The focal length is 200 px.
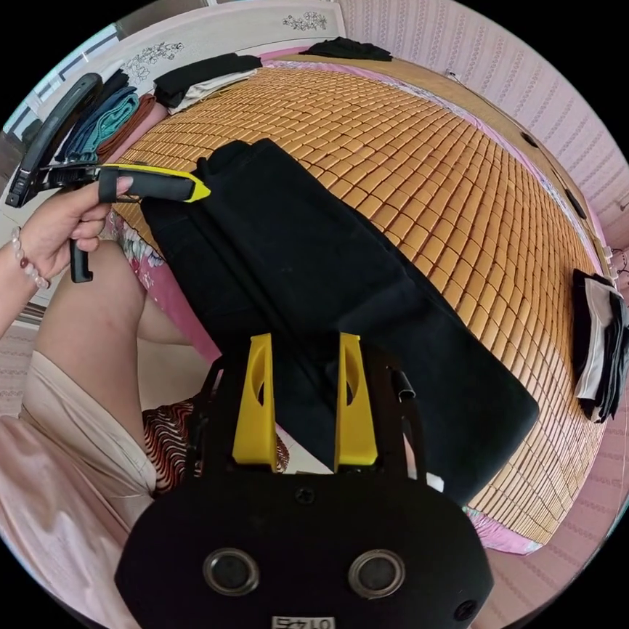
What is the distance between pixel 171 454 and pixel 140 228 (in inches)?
14.88

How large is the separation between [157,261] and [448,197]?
17.81 inches

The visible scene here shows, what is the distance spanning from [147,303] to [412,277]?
0.46m

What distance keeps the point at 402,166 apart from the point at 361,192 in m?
0.12

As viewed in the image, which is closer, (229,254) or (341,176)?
(229,254)

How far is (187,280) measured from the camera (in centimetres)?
19.3

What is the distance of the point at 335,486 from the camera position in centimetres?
4.2

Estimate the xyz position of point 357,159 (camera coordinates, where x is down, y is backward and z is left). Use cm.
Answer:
(-25.0, -27.4, -7.0)

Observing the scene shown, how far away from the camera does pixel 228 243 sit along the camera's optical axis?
194mm

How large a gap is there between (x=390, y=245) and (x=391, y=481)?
0.23 m

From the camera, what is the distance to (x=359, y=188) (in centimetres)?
25.5

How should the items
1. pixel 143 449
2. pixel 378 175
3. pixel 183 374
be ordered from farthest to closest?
pixel 183 374 > pixel 378 175 > pixel 143 449

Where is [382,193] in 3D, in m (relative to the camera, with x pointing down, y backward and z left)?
(-0.171, -0.252, -0.095)

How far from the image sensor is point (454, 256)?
8.87 inches

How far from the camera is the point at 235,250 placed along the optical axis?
191mm

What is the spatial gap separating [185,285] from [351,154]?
0.32 metres

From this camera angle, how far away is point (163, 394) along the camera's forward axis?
26.85 inches

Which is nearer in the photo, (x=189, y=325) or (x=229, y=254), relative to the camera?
(x=229, y=254)

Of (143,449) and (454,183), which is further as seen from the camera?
(454,183)

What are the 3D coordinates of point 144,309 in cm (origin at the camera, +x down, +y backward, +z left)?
(-1.9, -33.0, 34.5)

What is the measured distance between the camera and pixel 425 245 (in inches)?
9.06

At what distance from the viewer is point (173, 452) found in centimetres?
23.6

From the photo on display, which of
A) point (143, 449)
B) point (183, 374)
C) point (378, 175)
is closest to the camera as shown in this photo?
point (143, 449)
